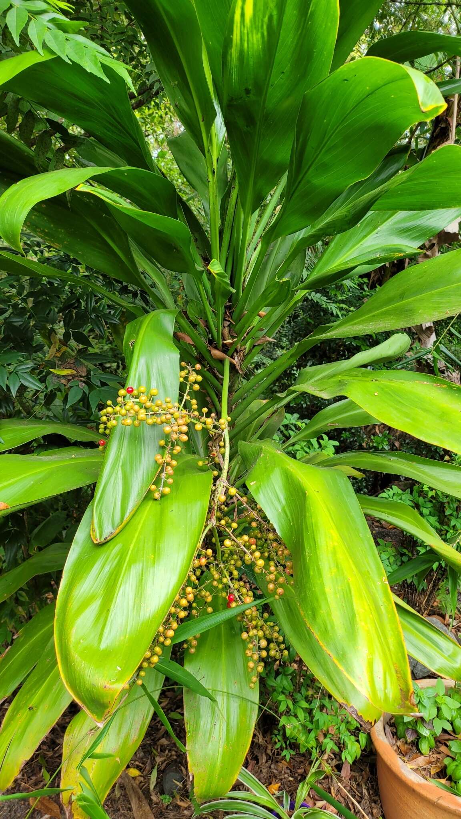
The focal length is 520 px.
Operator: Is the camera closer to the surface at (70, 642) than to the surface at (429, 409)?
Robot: Yes.
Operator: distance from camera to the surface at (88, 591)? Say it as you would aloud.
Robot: Sixty-three centimetres.
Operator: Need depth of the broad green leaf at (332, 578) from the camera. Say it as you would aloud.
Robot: Sixty-three centimetres.
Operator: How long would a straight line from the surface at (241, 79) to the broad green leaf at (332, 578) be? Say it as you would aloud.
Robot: Sixty-seven centimetres.
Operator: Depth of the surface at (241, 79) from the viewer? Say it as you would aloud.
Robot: Seventy-two centimetres.
